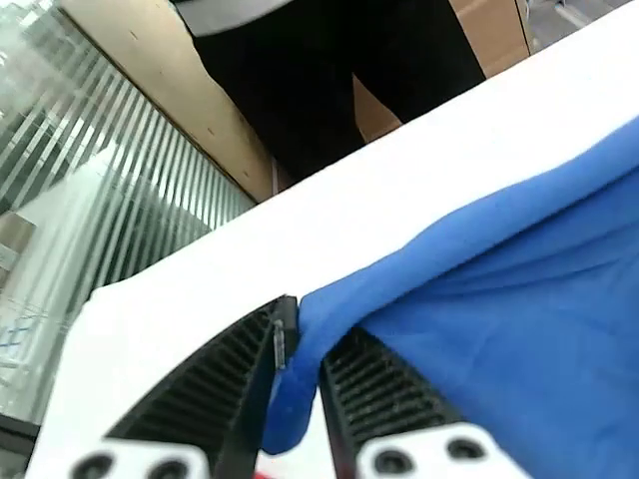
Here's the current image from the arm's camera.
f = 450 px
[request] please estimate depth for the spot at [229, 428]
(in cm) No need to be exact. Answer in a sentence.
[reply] The spot at [229, 428] has a depth from the camera of 8 centimetres.
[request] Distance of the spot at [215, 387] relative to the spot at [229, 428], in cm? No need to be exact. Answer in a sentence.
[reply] The straight-line distance between the spot at [229, 428] and the spot at [215, 387] is 1 centimetre.
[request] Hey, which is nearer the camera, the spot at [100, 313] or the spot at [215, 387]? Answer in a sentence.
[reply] Of the spot at [100, 313] and the spot at [215, 387], the one in front from the camera's view is the spot at [215, 387].
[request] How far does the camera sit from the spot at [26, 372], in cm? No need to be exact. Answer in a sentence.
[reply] The camera's distance to the spot at [26, 372] comes out to 56 centimetres.
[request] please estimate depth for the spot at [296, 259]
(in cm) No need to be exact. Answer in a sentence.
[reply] The camera is separated from the spot at [296, 259] by 41 centimetres.
